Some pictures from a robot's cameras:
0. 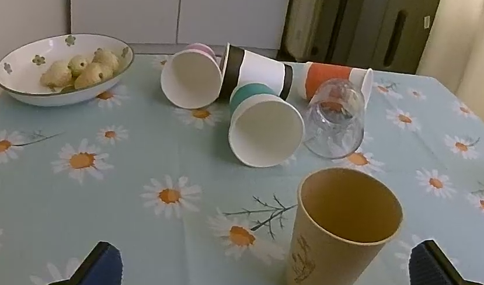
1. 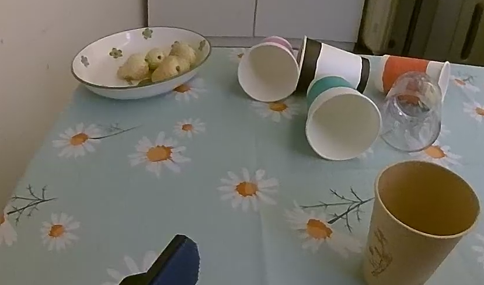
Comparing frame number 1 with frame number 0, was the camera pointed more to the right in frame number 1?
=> No
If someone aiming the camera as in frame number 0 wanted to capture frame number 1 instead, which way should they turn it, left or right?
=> Left
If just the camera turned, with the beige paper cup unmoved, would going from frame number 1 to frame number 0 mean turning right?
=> Yes
